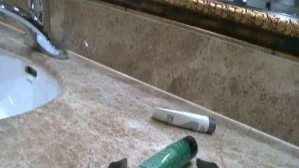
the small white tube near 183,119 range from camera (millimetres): 334
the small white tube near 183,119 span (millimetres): 115
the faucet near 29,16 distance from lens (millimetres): 468
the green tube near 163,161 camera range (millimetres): 214
